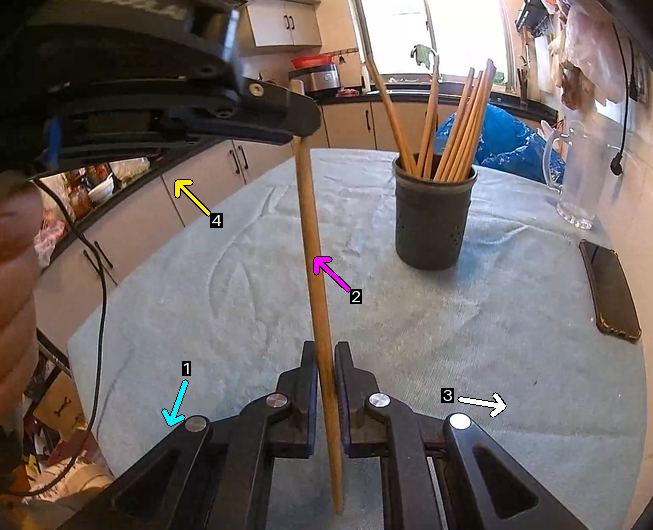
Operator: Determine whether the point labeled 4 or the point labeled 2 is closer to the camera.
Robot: The point labeled 2
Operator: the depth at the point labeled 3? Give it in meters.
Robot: Approximately 0.139 m
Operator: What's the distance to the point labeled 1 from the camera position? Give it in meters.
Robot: Approximately 0.161 m
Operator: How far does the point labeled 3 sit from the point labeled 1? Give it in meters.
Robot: Approximately 0.266 m
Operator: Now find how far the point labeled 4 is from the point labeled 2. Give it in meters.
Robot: Approximately 1.089 m
